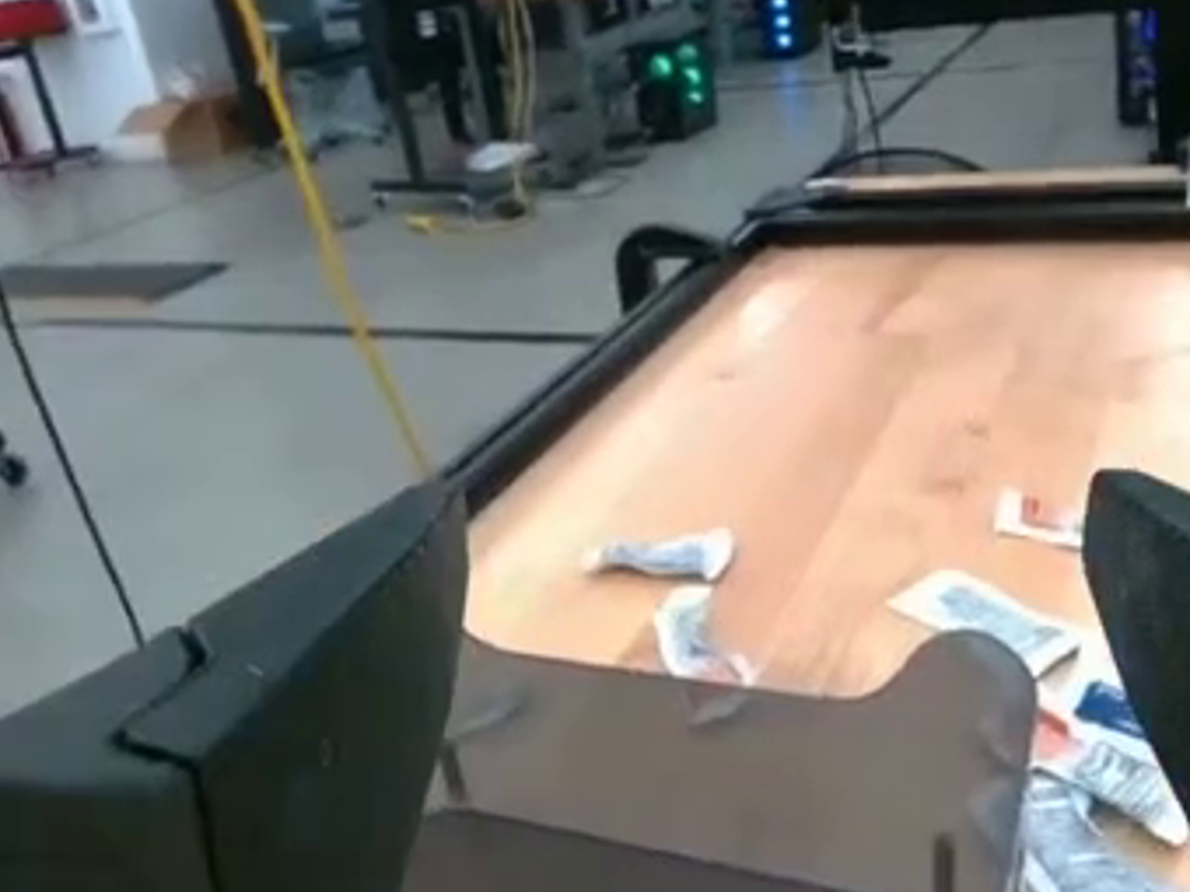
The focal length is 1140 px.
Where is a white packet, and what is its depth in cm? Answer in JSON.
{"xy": [953, 603], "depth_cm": 39.2}
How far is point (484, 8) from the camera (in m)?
4.728
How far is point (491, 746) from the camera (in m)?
0.358
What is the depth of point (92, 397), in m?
3.244
